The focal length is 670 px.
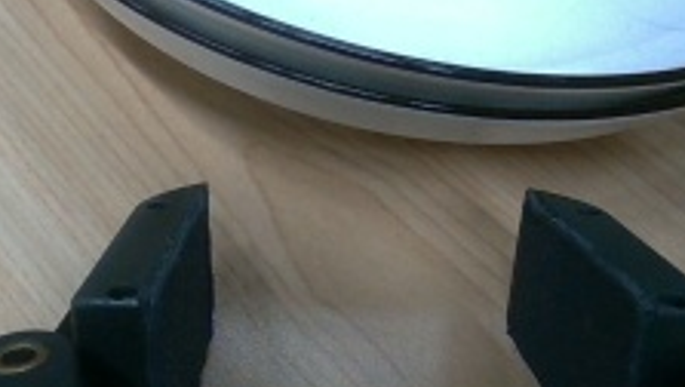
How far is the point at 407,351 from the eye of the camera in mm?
109

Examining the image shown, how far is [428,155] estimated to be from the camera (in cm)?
13.2

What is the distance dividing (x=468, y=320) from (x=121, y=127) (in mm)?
72

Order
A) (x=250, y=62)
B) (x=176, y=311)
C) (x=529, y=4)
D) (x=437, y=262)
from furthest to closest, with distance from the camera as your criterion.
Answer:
1. (x=529, y=4)
2. (x=437, y=262)
3. (x=250, y=62)
4. (x=176, y=311)

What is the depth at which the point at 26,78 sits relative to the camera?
0.415 ft

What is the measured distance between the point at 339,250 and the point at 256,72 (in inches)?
1.44

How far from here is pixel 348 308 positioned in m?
0.112

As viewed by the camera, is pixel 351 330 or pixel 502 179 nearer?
pixel 351 330

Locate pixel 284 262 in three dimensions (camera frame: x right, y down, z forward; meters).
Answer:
(-0.010, 0.012, 0.114)

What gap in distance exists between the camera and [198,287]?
0.084 metres

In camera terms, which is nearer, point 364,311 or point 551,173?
point 364,311

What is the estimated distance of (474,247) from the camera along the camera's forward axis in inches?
4.81

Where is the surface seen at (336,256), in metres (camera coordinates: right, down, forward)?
(-0.001, 0.011, 0.116)

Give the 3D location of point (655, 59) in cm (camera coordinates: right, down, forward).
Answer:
(5.5, -2.3, 12.1)

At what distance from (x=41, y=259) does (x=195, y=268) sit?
3.9 centimetres

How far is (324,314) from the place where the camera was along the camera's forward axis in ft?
0.361

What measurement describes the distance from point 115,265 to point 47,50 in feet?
0.256

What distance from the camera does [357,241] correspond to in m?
0.119

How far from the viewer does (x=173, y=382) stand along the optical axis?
72 mm

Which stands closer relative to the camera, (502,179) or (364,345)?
(364,345)

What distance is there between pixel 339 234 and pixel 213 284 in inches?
0.96

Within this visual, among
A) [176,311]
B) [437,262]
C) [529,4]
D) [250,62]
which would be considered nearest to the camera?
[176,311]

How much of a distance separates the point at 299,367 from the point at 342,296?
0.047ft
